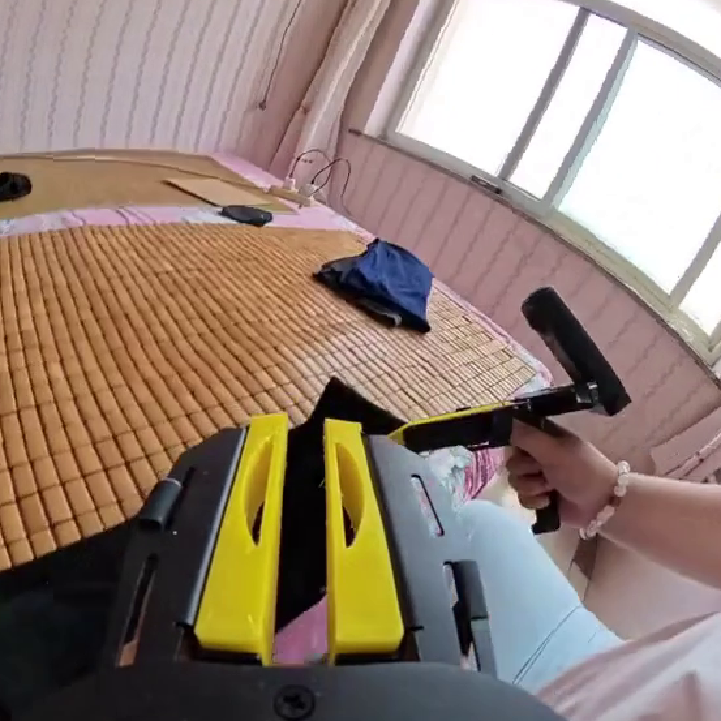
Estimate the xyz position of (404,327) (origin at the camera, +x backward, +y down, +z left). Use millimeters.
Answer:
(-986, -88, -119)

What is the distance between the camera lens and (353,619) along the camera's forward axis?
2.31 inches

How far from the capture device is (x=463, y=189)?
1936mm

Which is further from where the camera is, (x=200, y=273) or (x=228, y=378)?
(x=200, y=273)

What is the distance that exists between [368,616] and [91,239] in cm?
101.0

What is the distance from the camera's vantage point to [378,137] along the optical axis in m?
2.29

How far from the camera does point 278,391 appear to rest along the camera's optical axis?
583mm

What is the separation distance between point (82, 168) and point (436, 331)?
1557 mm

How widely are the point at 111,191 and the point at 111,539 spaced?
49.46 inches

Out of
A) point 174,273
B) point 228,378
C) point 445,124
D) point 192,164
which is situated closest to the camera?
point 228,378

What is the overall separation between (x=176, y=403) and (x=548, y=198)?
208.2 cm

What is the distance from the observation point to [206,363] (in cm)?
57.1

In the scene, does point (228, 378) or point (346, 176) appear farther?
point (346, 176)

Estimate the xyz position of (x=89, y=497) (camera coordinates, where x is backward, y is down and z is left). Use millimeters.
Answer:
(-307, 142, 293)

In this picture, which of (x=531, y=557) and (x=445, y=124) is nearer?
(x=531, y=557)

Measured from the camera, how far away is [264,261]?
38.36 inches

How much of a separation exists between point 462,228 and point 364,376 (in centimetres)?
158.5

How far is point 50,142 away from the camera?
1275 millimetres

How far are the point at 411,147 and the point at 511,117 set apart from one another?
0.68 metres

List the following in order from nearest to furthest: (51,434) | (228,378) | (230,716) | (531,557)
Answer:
(230,716) < (51,434) < (531,557) < (228,378)

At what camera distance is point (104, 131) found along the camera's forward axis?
147.4cm

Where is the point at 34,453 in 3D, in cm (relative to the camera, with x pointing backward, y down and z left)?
(-30.6, 9.5, 37.6)

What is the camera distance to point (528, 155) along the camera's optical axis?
1.82 m
